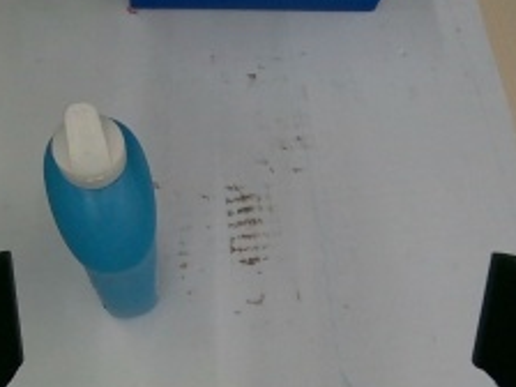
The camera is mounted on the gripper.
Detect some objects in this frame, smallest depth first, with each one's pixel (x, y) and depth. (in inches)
- white round object: [88, 148]; 8.8 in
- blue bottle: [97, 178]; 9.1 in

